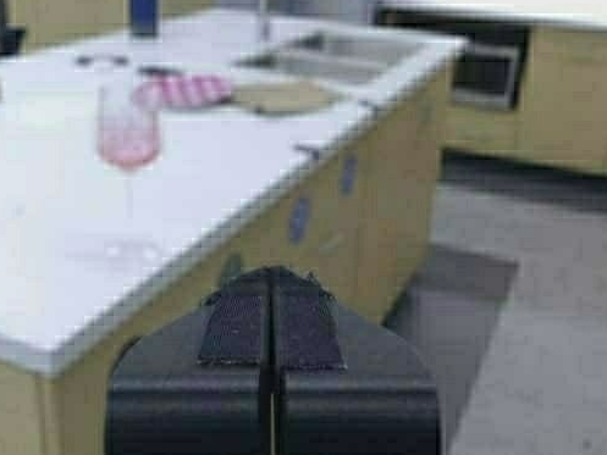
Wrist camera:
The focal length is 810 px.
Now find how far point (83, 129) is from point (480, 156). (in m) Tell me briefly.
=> Roughly 3.05 m.
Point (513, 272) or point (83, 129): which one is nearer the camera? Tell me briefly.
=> Point (83, 129) is in front.
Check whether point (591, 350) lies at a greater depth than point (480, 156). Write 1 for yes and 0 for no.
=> 0
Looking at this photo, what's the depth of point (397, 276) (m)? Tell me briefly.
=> It's 2.56 m away.
